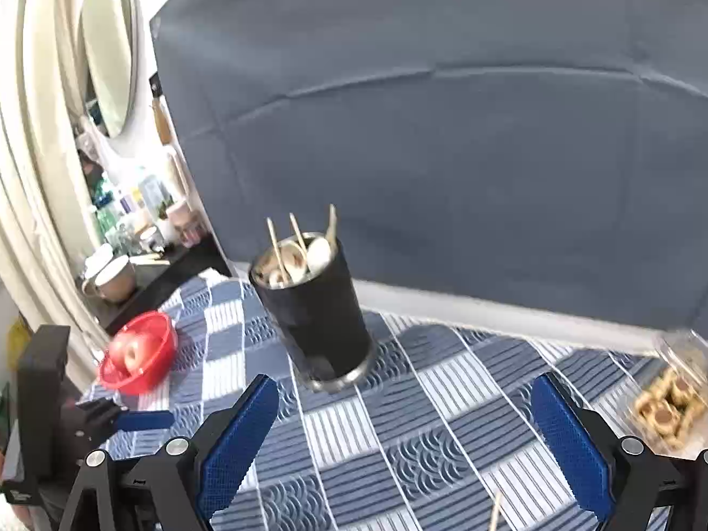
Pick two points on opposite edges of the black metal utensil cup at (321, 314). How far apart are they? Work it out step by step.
Actual span ≈ 9.3 cm
Endpoints: (276, 328), (357, 303)
Span in pixels = √((357 - 276)² + (328 - 303)²) = 85 px
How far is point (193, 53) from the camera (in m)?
0.38
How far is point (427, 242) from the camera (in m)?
0.43
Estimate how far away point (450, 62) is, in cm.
27.2
